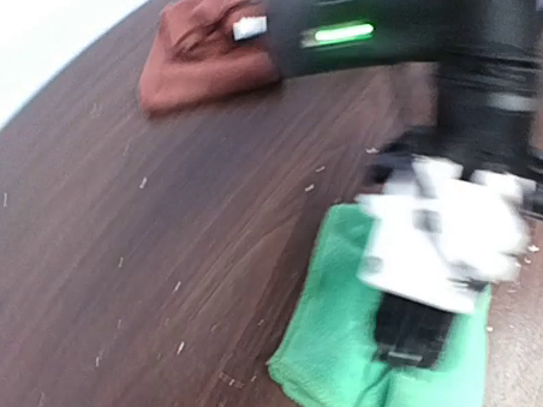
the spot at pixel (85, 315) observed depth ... 29.3 cm
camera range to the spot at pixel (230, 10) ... 40.4 cm
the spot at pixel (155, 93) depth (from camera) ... 40.3 cm
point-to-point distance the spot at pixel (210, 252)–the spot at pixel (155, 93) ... 19.5 cm
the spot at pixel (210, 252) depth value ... 30.8 cm
